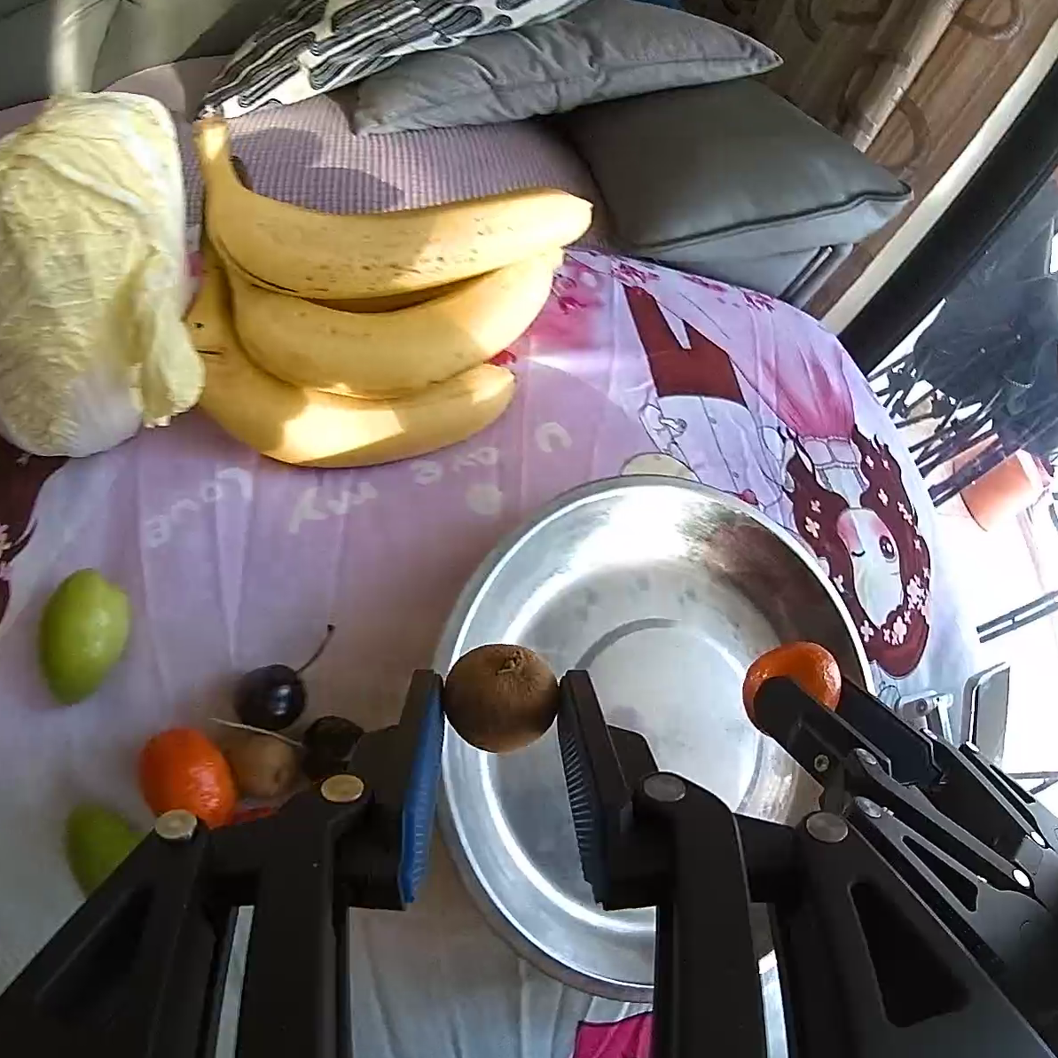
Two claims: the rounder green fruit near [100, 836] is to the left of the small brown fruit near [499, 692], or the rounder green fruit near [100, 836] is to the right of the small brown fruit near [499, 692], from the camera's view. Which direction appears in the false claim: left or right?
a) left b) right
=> b
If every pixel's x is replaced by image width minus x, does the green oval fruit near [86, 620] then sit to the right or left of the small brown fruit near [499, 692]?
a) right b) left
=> a
